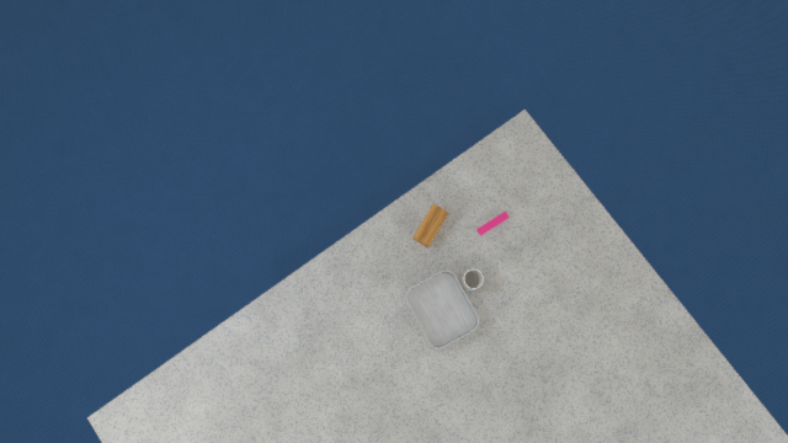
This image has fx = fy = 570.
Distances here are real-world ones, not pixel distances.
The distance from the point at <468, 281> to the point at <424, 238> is 11cm.
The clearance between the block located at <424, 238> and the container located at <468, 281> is 8cm.
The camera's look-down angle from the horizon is 80°.
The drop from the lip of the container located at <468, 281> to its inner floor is 4cm.
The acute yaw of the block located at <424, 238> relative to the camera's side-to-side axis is 59°.
